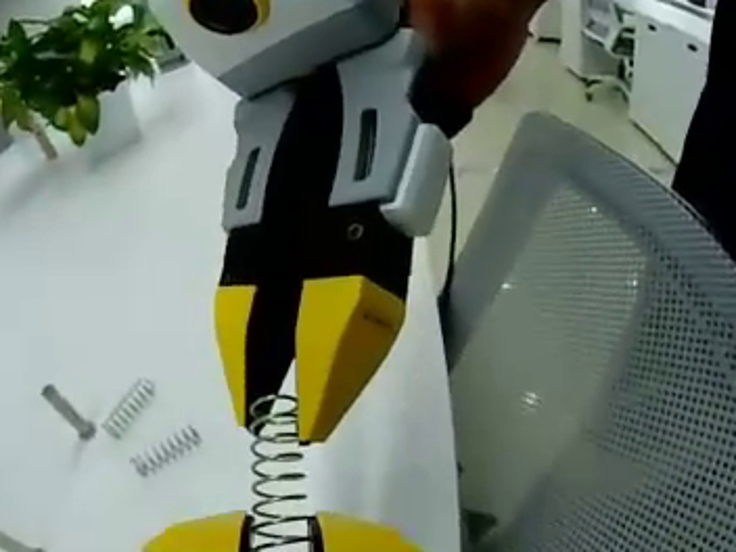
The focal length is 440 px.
[request] How far off is the spot at column 329, row 412 from whoever took this picture?
[reply] 114 millimetres.
[request] Tell me the distance from the camera to the spot at column 139, row 159.
[reply] 659 millimetres.
[request] How do the spot at column 197, row 272 and the spot at column 302, row 467 compare, which is closer to the camera?
[reply] The spot at column 302, row 467.
[request] Report the depth value at the spot at column 30, row 99.
[reply] 533 millimetres.
